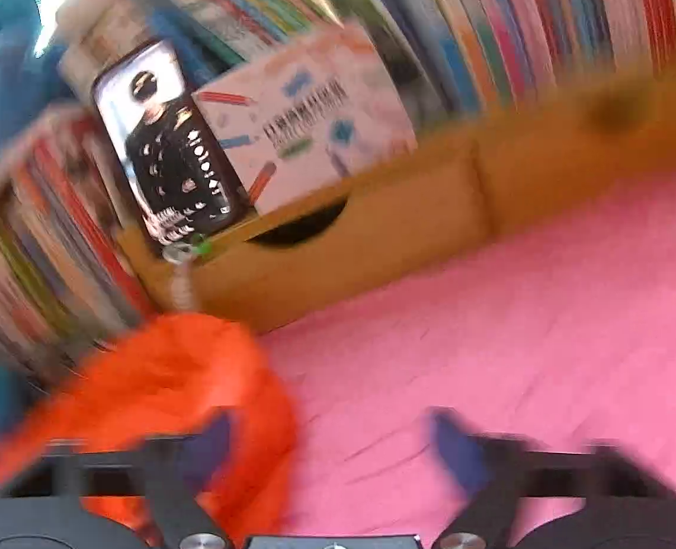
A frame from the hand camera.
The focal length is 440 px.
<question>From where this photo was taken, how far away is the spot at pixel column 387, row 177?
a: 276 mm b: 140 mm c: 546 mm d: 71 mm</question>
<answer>a: 276 mm</answer>
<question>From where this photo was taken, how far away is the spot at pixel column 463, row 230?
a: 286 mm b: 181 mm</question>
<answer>a: 286 mm</answer>
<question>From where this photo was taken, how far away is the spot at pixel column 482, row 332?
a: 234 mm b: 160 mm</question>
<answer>a: 234 mm</answer>
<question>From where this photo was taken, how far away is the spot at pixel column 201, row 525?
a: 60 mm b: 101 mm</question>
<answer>a: 60 mm</answer>
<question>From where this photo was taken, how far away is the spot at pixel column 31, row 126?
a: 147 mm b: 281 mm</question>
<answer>b: 281 mm</answer>
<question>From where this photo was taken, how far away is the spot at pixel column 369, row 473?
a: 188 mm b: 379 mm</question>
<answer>a: 188 mm</answer>
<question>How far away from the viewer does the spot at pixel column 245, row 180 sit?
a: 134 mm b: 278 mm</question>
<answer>b: 278 mm</answer>
